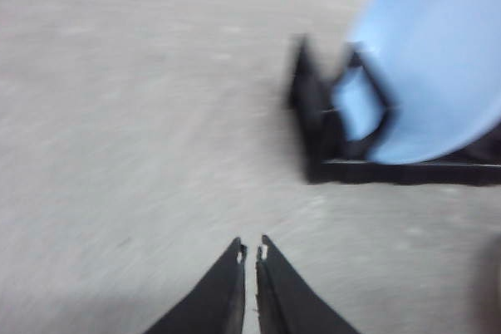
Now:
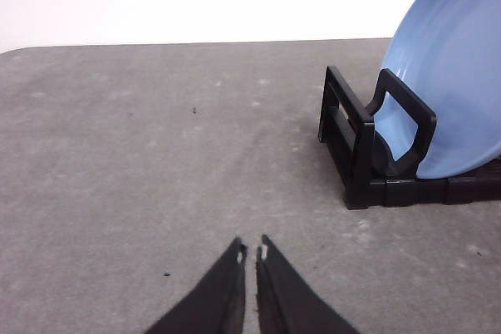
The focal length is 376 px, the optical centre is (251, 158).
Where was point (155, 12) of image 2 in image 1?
out of view
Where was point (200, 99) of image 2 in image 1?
[167, 45]
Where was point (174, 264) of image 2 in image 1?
[136, 230]
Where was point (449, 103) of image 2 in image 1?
[415, 86]
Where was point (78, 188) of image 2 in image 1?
[34, 140]
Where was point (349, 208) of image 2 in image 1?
[309, 182]
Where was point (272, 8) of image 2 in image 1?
out of view
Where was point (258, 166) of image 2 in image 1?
[224, 130]
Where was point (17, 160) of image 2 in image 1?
out of view
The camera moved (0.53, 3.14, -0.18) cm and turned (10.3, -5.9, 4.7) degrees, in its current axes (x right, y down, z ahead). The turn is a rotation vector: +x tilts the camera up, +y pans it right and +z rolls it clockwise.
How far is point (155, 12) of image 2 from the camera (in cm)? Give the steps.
Match in image 1: out of view, so can't triangulate
Estimated depth ≈ 67.7 cm
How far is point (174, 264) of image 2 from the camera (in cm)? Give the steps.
Match in image 1: (136, 230)
Lens distortion: small
With the camera's turn undone = (136, 230) rotated by (-10.3, 5.9, -4.7) degrees = (181, 309)
Shift in y = 309 - 264 = 45 px
Pixels from centre = 309 - 158 = 151 px
Depth = (focal length · move down - pixels from centre · move ahead) / shift = (376 · 3.14 - 151 · (-0.18)) / 45 = (1180.64 - (-27.18)) / 45 = 1207.82 / 45 = 26.8 cm
